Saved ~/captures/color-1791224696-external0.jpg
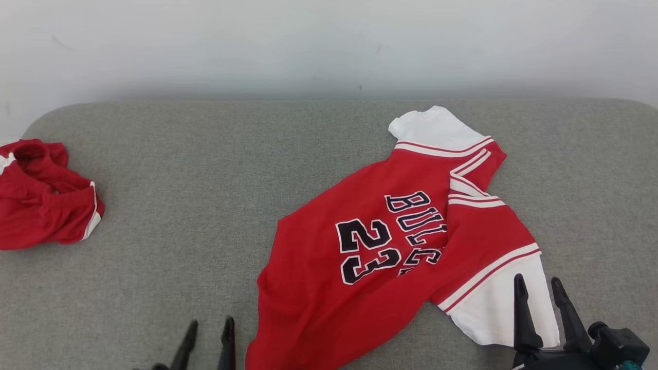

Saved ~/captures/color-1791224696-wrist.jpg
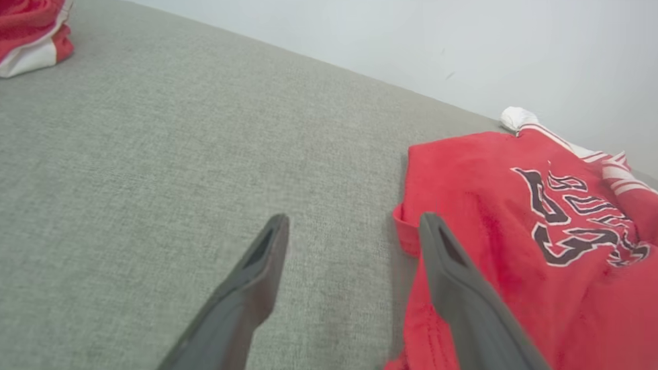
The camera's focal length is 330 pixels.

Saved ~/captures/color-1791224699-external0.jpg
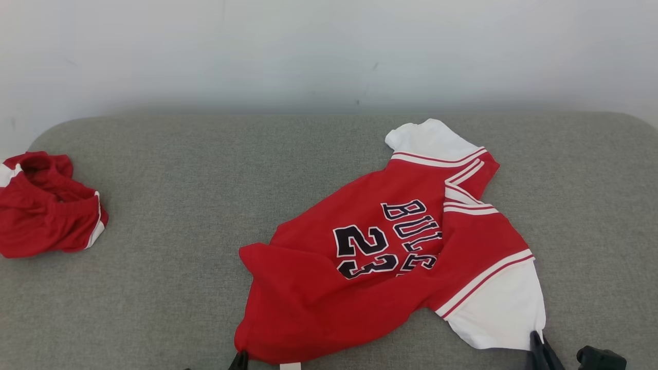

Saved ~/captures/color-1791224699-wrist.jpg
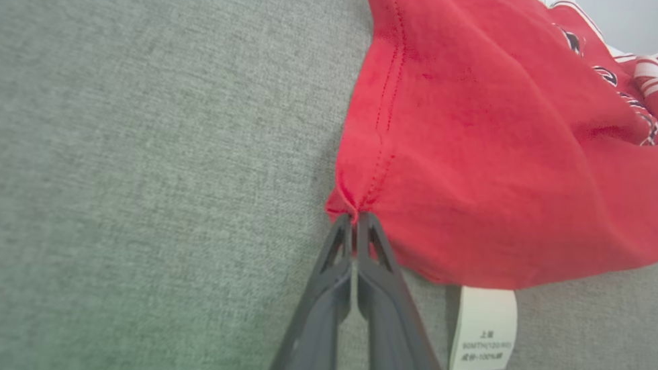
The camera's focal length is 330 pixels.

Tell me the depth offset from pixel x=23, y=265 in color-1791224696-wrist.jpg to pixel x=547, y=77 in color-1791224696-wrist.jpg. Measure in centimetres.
45.9 cm

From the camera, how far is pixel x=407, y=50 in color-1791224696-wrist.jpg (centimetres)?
58.2 cm

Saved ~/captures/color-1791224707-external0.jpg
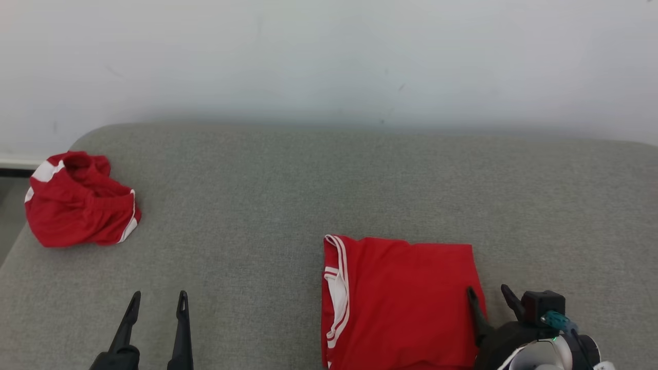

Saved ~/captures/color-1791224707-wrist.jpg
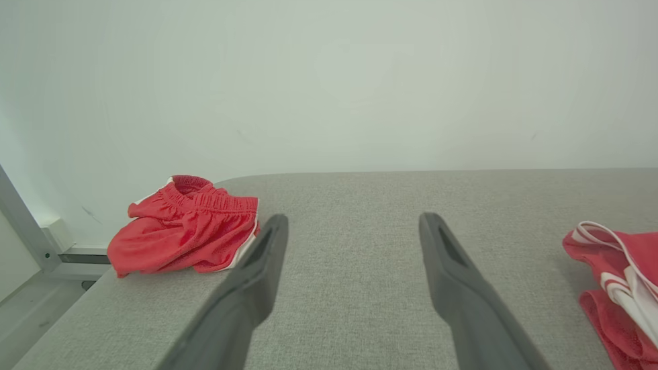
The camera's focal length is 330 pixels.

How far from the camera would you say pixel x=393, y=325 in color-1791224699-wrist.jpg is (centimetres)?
6.6 cm

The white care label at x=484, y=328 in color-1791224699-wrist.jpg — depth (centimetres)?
11.3 cm

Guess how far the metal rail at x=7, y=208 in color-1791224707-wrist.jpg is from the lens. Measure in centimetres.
75.2 cm

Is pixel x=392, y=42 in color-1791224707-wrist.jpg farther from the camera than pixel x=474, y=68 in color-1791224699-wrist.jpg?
Yes

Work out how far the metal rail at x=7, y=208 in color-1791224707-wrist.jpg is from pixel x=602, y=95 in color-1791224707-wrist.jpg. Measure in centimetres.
126.4 cm

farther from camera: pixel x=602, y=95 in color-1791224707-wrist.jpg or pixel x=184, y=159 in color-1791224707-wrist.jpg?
Pixel x=184, y=159 in color-1791224707-wrist.jpg

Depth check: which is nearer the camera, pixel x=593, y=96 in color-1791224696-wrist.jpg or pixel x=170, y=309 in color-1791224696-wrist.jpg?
Pixel x=170, y=309 in color-1791224696-wrist.jpg

